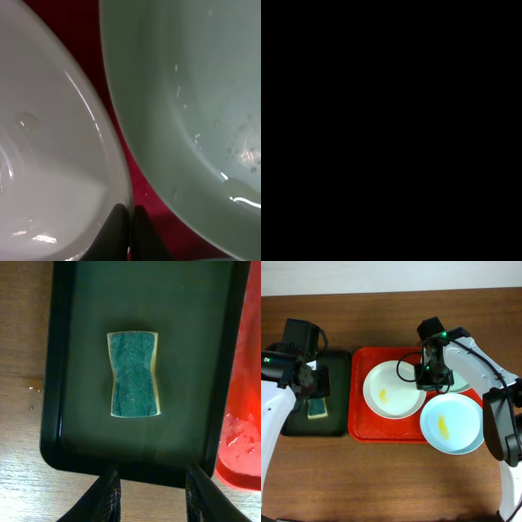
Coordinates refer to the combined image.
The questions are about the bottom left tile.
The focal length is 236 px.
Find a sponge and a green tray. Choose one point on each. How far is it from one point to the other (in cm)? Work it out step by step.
Sponge: at (133, 373), depth ≈ 24.8 cm
Green tray: at (56, 370), depth ≈ 26.0 cm
Gap in the image plane ≈ 8.6 cm
Depth gap = 26.0 - 24.8 = 1.2 cm
Distance = √(gap in the image plane² + depth gap²) = √(8.6² + 1.2²) = 8.7 cm
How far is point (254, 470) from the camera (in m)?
0.28
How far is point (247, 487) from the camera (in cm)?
27.9
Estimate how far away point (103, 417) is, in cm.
28.3
